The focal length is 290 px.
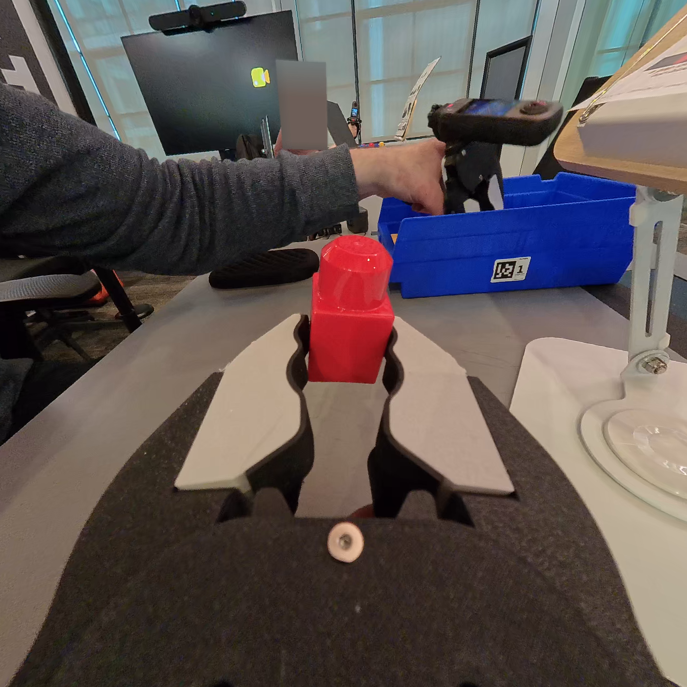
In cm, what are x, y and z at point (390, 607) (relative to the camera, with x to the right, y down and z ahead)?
(0.7, 3.9, 4.2)

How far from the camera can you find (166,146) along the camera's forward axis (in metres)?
3.289

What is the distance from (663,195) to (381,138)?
5.191m

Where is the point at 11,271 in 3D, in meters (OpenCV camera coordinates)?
(-1.192, -0.258, 1.036)

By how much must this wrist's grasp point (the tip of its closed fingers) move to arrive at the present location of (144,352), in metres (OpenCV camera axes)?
(-0.233, 0.021, 0.193)

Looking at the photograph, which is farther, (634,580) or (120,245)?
(120,245)

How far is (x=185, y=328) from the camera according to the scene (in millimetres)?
375

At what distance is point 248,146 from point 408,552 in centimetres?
243.8

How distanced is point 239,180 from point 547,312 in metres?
0.393

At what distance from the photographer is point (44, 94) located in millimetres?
514

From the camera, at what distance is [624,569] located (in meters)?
0.135

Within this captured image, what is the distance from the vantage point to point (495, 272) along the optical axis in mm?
350

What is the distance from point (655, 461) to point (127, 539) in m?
0.250

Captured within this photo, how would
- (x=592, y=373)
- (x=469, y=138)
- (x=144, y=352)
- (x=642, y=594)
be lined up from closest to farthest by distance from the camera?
(x=642, y=594) < (x=592, y=373) < (x=469, y=138) < (x=144, y=352)

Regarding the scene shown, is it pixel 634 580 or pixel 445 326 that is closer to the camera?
pixel 634 580

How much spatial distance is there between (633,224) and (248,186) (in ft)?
1.181

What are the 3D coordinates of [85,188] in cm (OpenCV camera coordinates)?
(-24.7, -14.8, 27.5)

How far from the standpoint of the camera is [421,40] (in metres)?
3.707

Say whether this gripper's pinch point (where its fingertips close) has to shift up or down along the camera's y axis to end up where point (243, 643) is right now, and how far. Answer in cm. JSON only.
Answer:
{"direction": "down", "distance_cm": 5.1}

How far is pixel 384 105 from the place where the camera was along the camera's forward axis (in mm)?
4107

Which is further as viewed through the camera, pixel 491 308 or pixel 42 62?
pixel 42 62

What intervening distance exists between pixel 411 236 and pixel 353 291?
0.253m

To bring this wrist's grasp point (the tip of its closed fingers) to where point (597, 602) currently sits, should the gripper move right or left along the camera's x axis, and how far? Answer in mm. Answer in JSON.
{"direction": "right", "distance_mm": 40}

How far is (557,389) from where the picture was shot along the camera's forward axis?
22.8 centimetres

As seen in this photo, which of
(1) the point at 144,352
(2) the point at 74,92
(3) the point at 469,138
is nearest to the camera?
(3) the point at 469,138

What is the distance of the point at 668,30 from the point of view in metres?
0.176

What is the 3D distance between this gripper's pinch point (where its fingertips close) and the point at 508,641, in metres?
0.118
